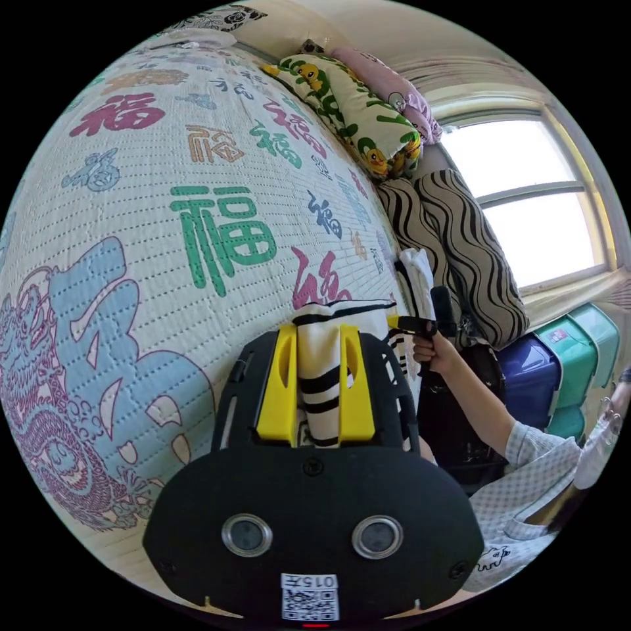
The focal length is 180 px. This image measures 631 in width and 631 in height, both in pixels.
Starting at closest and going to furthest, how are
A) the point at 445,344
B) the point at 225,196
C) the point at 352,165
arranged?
the point at 225,196 < the point at 445,344 < the point at 352,165

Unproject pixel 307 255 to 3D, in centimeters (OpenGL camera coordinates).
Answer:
(-1.2, 7.4, -19.8)

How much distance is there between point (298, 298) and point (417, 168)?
1.175m

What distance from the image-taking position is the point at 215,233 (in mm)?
120

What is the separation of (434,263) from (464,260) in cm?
16.3

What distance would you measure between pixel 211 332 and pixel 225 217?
0.096m

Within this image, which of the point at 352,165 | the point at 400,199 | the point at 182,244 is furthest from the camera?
the point at 400,199

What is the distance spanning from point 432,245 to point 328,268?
82.3 centimetres

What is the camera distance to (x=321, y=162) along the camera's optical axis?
30.0cm

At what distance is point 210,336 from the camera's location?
10.7 centimetres

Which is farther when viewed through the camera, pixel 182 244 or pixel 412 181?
pixel 412 181

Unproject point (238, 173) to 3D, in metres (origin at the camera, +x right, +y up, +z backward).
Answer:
(-0.082, 0.152, -0.142)

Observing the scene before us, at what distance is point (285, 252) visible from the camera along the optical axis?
0.173 meters

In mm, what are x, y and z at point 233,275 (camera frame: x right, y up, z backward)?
(-64, 35, -128)

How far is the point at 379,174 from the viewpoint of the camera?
736 mm

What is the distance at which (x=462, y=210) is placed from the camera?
63.9cm

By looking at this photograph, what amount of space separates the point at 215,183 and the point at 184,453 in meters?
0.208

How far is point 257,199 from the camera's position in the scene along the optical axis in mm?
156

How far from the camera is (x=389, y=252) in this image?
0.540m

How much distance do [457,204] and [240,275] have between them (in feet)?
3.477

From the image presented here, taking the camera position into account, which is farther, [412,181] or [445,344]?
[412,181]

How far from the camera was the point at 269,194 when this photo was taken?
16.9 centimetres
